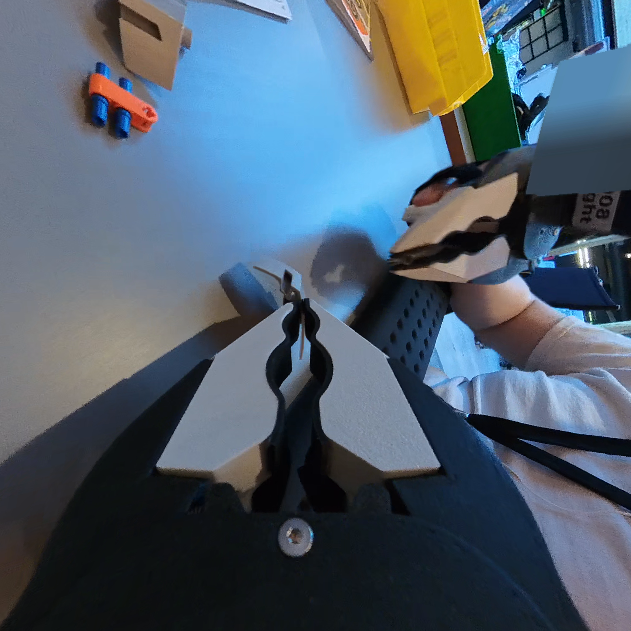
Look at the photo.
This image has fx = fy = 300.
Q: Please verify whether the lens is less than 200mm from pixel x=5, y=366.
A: yep
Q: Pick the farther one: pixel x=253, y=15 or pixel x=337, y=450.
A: Probably pixel x=253, y=15.
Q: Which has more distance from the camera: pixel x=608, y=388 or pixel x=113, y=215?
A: Probably pixel x=608, y=388.
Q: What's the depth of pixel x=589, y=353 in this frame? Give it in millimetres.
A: 376mm or so.
